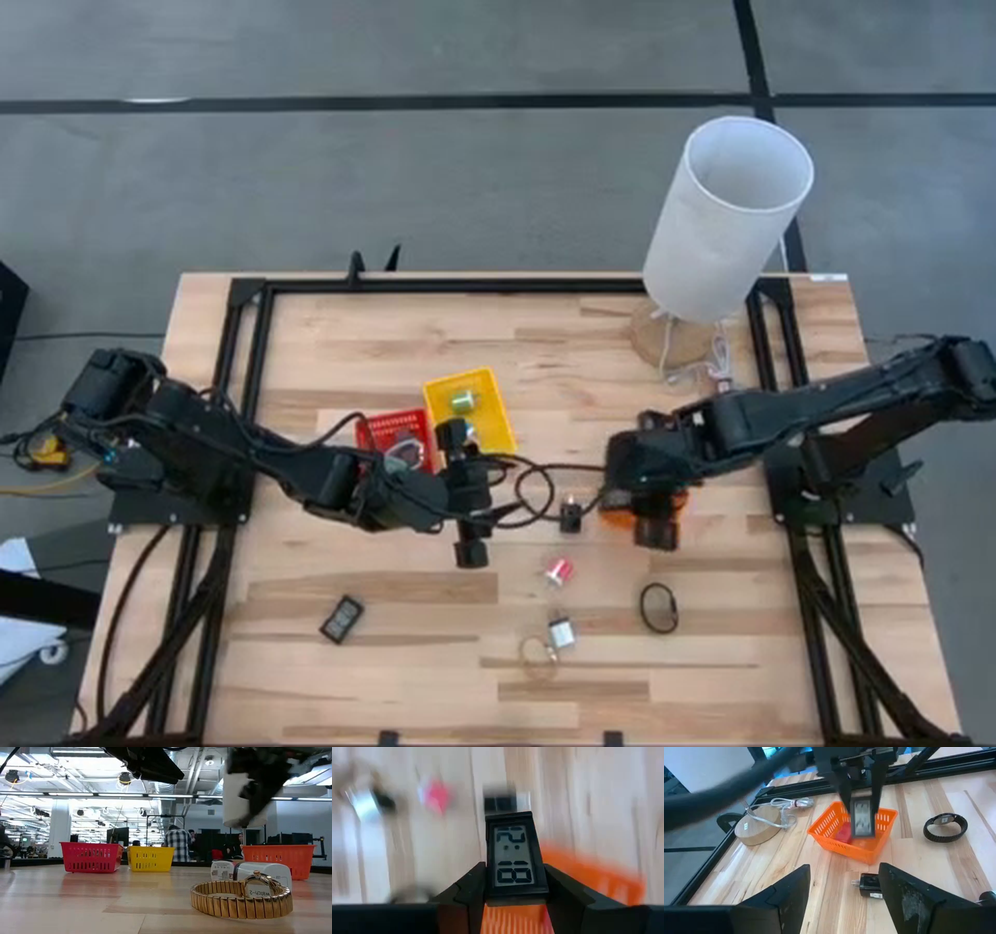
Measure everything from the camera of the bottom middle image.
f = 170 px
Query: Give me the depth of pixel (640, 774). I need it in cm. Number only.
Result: 21.2
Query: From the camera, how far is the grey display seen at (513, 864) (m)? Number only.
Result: 0.097
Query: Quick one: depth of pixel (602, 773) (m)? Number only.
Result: 0.215
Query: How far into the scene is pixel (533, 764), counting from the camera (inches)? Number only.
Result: 8.7
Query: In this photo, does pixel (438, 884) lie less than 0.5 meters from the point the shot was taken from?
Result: yep
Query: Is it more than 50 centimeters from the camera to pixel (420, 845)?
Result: nope
